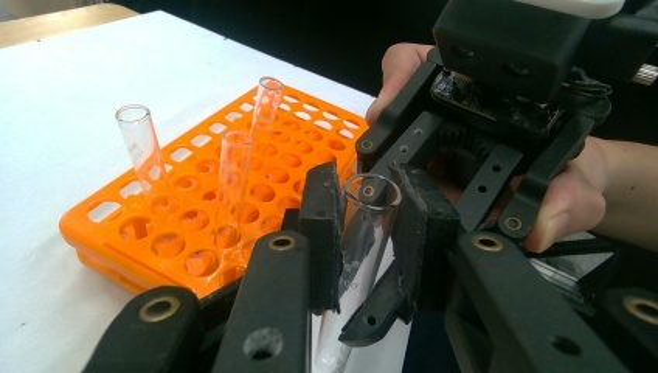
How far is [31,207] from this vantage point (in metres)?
0.241

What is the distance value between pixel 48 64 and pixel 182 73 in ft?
0.443

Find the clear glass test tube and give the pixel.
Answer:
(357, 233)

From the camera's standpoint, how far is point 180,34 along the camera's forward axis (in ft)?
1.610

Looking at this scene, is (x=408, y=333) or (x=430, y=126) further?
(x=408, y=333)

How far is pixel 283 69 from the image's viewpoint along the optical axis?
484 millimetres

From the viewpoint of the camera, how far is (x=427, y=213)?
0.079 meters

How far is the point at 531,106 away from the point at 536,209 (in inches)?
1.73

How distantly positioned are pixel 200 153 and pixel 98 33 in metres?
0.331

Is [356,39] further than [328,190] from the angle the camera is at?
Yes

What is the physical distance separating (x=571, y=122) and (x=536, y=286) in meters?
0.105

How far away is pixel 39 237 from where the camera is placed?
0.226 m

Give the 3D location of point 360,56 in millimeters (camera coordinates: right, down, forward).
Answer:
(97, -396, 1026)

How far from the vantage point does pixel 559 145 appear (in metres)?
0.130

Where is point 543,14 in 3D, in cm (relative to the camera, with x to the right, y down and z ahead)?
(7.1, -5.6, 11.0)

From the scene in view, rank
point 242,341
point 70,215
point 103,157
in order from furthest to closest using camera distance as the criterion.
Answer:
point 103,157 > point 70,215 > point 242,341

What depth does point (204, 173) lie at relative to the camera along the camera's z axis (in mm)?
241

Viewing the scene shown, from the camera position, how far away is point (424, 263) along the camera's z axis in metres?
0.081
